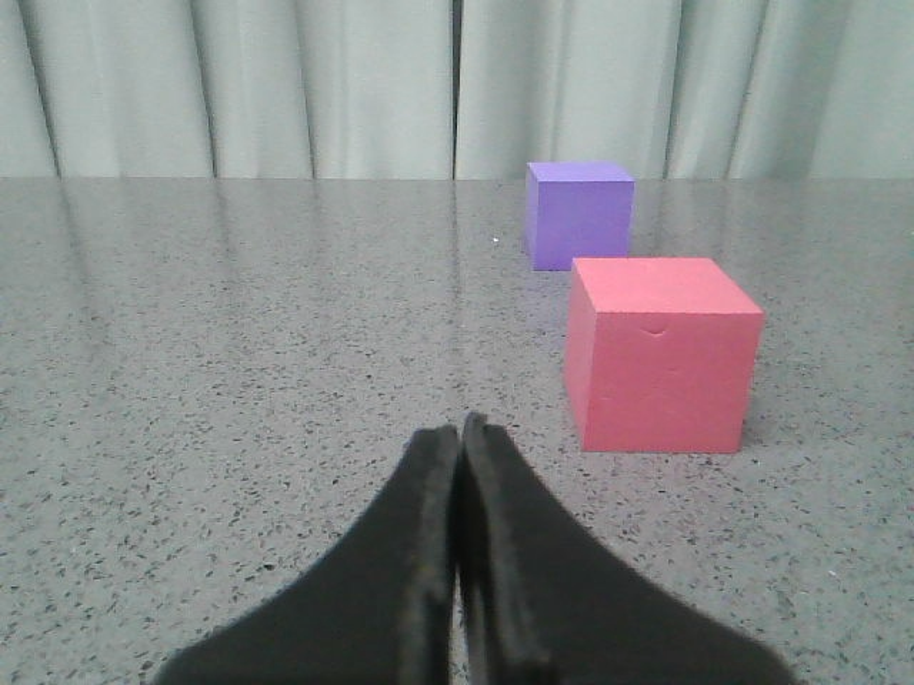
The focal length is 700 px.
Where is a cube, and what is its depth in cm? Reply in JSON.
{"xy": [664, 331], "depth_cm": 25.1}
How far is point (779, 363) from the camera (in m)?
0.340
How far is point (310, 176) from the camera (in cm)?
70.8
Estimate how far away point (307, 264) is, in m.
0.473
